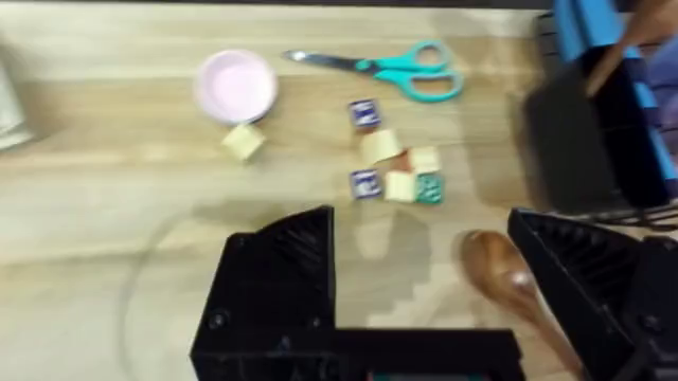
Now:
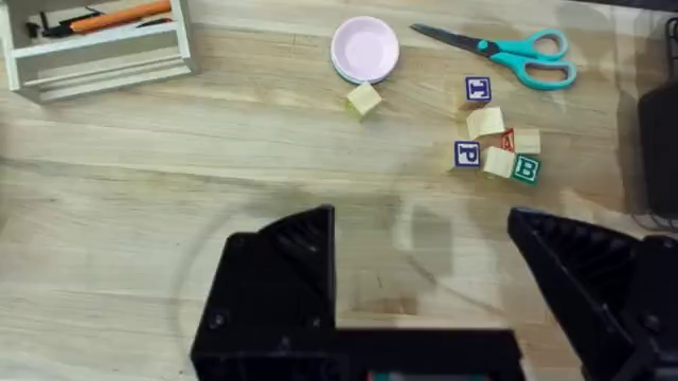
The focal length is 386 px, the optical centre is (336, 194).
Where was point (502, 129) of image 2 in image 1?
[399, 150]
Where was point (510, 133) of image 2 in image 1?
[407, 154]
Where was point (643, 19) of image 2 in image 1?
[512, 19]
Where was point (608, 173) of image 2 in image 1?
[509, 176]
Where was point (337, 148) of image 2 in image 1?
[223, 200]
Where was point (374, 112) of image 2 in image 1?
[260, 152]
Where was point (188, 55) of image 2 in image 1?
[18, 122]
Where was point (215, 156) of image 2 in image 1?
[74, 235]
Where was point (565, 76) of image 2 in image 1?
[451, 86]
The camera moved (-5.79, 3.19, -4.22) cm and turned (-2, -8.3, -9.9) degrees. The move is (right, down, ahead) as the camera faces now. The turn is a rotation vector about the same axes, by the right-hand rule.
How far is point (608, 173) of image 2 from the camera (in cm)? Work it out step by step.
Same point in image 1: (509, 176)
Lens distortion: small
With the camera's turn undone = (509, 176) rotated by (2, 8.3, 9.9) degrees = (583, 198)
Shift in x = 583 - 608 = -25 px
Pixels from centre = 583 - 336 = 247 px
Depth = (focal length · move right - pixels from centre · move ahead) / shift = (386 · (-5.79) - 247 · (-4.22)) / (-25) = (-2234.94 - (-1042.34)) / (-25) = -1192.6 / (-25) = 47.7 cm
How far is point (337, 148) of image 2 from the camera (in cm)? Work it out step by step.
Same point in image 1: (223, 200)
Lens distortion: small
With the camera's turn undone = (223, 200) rotated by (2, 8.3, 9.9) degrees = (283, 172)
Shift in x = 283 - 337 = -54 px
Pixels from centre = 283 - 336 = -53 px
Depth = (focal length · move right - pixels from centre · move ahead) / shift = (386 · (-5.79) - (-53) · (-4.22)) / (-54) = (-2234.94 - 223.66) / (-54) = -2458.6 / (-54) = 45.5 cm
